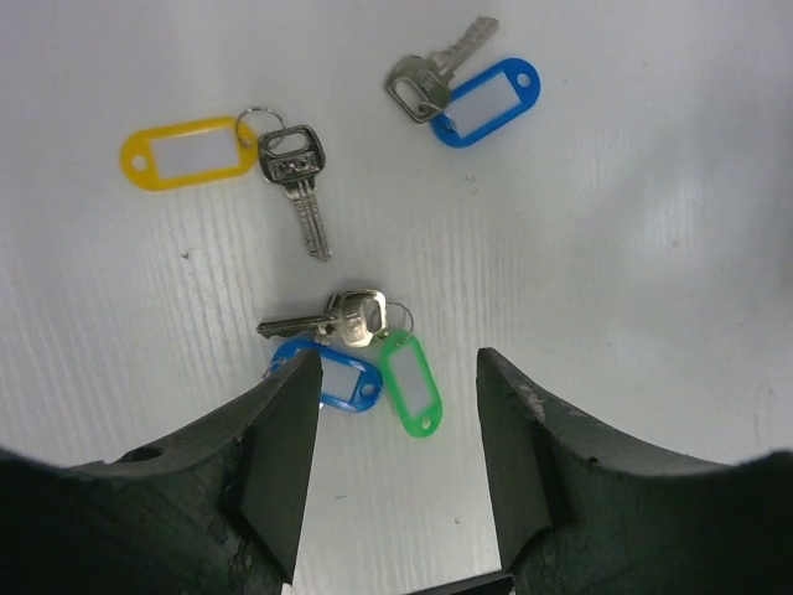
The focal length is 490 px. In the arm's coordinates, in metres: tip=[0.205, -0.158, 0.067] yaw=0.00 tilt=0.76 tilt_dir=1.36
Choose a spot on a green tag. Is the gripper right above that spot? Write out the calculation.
Green tag: at (409, 378)
Going straight down, the gripper lands at: (373, 326)
Offset right in the picture ≈ 0.014 m
Offset up in the picture ≈ -0.023 m
Picture right, in the arm's axes = (cos(yaw), sin(yaw)) = (cos(0.00), sin(0.00)) = (1.000, 0.000)
Picture up, in the arm's axes = (-sin(yaw), cos(yaw)) = (0.000, 1.000)
Move = offset right × picture right + offset up × picture up = 0.014 × (1.000, 0.000) + (-0.023) × (0.000, 1.000) = (0.014, -0.023) m
New position = tip + move = (0.205, -0.158) + (0.014, -0.023) = (0.219, -0.181) m
Distance to move = √(0.014² + (-0.023)²) = 0.027 m
Lined up (within 0.02 m)? 0.027 ≥ 0.02, so no
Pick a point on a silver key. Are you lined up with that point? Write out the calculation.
Silver key: at (293, 170)
Going straight down, the gripper lands at: (373, 326)
Offset right in the picture ≈ -0.030 m
Offset up in the picture ≈ 0.062 m
Picture right, in the arm's axes = (cos(yaw), sin(yaw)) = (cos(0.00), sin(0.00)) = (1.000, 0.000)
Picture up, in the arm's axes = (-sin(yaw), cos(yaw)) = (0.000, 1.000)
Move = offset right × picture right + offset up × picture up = -0.030 × (1.000, 0.000) + 0.062 × (0.000, 1.000) = (-0.030, 0.062) m
New position = tip + move = (0.205, -0.158) + (-0.030, 0.062) = (0.175, -0.096) m
Distance to move = √((-0.030)² + 0.062²) = 0.069 m
Lined up (within 0.02 m)? 0.069 ≥ 0.02, so no
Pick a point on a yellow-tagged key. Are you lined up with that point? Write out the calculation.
Yellow-tagged key: at (177, 155)
Going straight down, the gripper lands at: (373, 326)
Offset right in the picture ≈ -0.072 m
Offset up in the picture ≈ 0.067 m
Picture right, in the arm's axes = (cos(yaw), sin(yaw)) = (cos(0.00), sin(0.00)) = (1.000, 0.000)
Picture up, in the arm's axes = (-sin(yaw), cos(yaw)) = (0.000, 1.000)
Move = offset right × picture right + offset up × picture up = -0.072 × (1.000, 0.000) + 0.067 × (0.000, 1.000) = (-0.072, 0.067) m
New position = tip + move = (0.205, -0.158) + (-0.072, 0.067) = (0.133, -0.091) m
Distance to move = √((-0.072)² + 0.067²) = 0.098 m
Lined up (within 0.02 m)? 0.098 ≥ 0.02, so no
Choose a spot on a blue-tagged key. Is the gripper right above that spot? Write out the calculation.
Blue-tagged key: at (499, 93)
Going straight down, the gripper lands at: (373, 326)
Offset right in the picture ≈ 0.052 m
Offset up in the picture ≈ 0.093 m
Picture right, in the arm's axes = (cos(yaw), sin(yaw)) = (cos(0.00), sin(0.00)) = (1.000, 0.000)
Picture up, in the arm's axes = (-sin(yaw), cos(yaw)) = (0.000, 1.000)
Move = offset right × picture right + offset up × picture up = 0.052 × (1.000, 0.000) + 0.093 × (0.000, 1.000) = (0.052, 0.093) m
New position = tip + move = (0.205, -0.158) + (0.052, 0.093) = (0.257, -0.065) m
Distance to move = √(0.052² + 0.093²) = 0.107 m
Lined up (within 0.02 m)? 0.107 ≥ 0.02, so no
